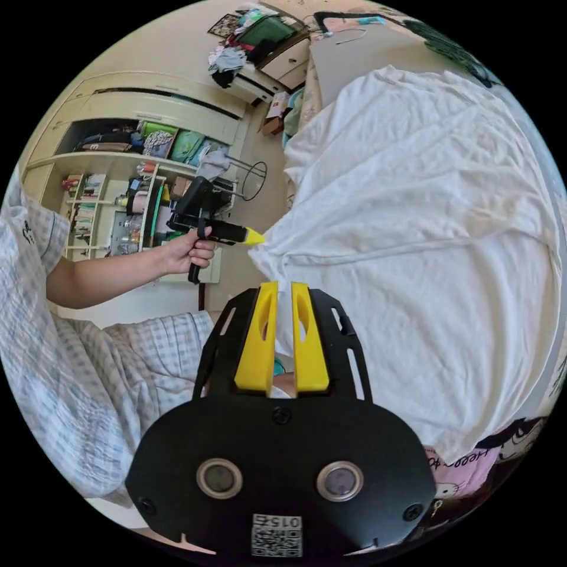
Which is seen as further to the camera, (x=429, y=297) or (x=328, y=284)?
(x=328, y=284)

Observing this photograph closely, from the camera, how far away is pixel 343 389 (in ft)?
0.183

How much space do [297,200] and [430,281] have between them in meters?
0.244

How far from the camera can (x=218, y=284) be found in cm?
178.6

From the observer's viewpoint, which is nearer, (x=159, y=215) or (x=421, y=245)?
(x=421, y=245)

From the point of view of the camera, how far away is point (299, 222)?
25.9cm

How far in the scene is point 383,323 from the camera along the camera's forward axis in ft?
0.587

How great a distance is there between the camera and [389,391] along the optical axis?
6.53 inches

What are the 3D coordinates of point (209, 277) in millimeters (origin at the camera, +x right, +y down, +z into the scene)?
(-826, -106, 1677)

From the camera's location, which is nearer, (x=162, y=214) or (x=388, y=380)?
(x=388, y=380)

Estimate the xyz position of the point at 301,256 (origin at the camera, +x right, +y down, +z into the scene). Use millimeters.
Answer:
(25, -50, 268)

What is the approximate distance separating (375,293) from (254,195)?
4.792 feet

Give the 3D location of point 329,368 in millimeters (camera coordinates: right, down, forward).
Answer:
(18, 35, 64)

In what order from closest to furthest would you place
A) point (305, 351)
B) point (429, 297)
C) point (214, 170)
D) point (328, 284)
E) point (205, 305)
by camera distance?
point (305, 351) < point (429, 297) < point (328, 284) < point (214, 170) < point (205, 305)

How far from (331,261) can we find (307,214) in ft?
0.284

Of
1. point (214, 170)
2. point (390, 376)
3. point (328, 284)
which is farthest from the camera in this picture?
point (214, 170)

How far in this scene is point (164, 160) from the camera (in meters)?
0.996

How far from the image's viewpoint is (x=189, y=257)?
0.963 ft

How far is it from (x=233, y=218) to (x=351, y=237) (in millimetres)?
1638

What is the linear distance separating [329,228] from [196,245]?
0.773 feet

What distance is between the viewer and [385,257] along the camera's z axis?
0.583ft

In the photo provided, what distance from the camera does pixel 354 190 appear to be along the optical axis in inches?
7.83

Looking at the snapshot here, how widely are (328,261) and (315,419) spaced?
215 mm
